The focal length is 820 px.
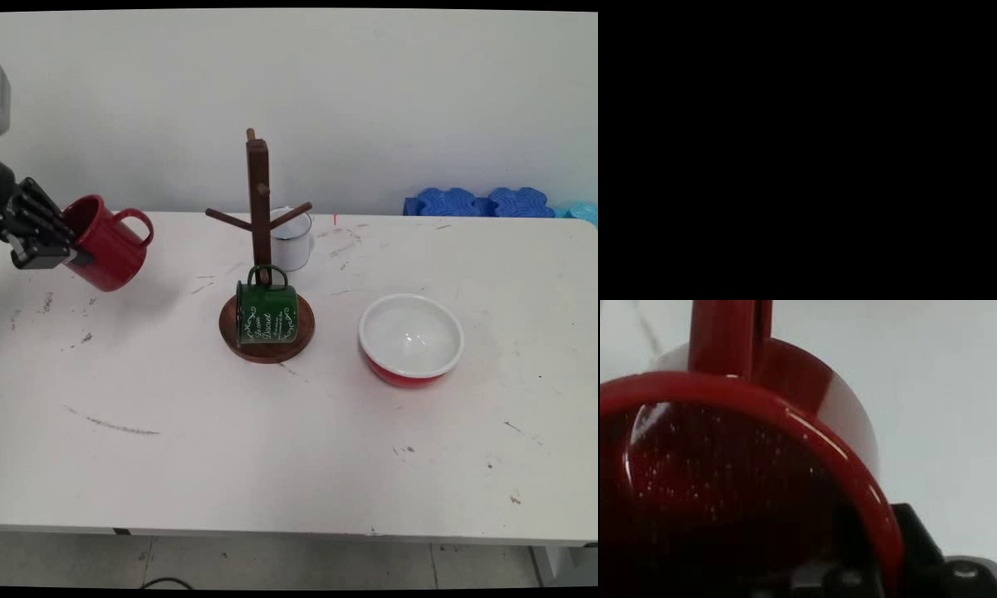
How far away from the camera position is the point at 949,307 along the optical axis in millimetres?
424

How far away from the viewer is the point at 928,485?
1.346 feet

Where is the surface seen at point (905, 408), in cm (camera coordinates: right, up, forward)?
(5.4, 2.0, 41.6)

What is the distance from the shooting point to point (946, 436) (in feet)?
1.358

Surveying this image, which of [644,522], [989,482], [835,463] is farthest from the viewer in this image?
[989,482]

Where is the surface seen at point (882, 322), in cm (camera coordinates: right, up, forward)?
(4.3, 6.5, 42.3)

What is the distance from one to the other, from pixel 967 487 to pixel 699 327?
0.258 m

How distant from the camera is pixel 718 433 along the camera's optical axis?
22.9cm

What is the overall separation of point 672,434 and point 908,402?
0.684 ft

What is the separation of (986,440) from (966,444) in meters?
0.010

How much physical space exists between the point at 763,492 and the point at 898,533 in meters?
0.070

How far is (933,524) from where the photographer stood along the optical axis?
40.7 centimetres

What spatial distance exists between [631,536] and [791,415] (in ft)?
0.295

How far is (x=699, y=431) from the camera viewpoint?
0.229 m

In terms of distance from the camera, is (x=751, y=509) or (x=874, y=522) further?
(x=751, y=509)

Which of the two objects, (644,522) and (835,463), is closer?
(835,463)

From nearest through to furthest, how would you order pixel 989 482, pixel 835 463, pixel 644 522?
pixel 835 463 < pixel 644 522 < pixel 989 482

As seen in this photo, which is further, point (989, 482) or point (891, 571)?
point (989, 482)

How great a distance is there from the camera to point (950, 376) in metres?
0.418

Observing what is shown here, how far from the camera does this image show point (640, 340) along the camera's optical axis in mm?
420

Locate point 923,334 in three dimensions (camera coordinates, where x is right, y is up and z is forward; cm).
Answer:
(6.3, 5.8, 42.2)

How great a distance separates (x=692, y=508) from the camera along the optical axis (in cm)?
23.6

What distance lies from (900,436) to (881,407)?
17 mm
